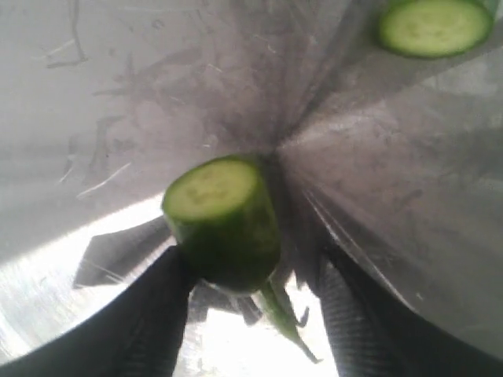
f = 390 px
Operator: Compare the steel plate with the green vegetable: which one is closer to the camera? Answer in JSON.
Robot: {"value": "green vegetable"}
Operator: Let's figure out how wide the green vegetable is. Report lengths in inches. Answer in JSON.
Robot: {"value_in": 1}
